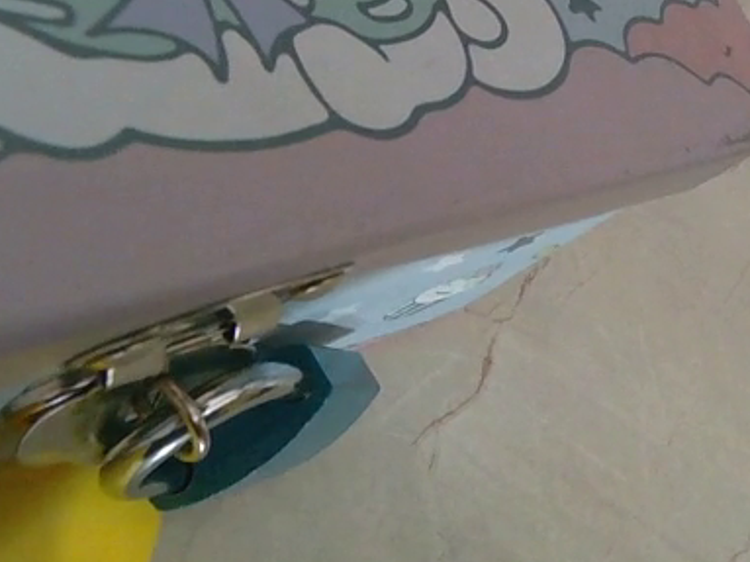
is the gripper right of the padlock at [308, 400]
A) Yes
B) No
A
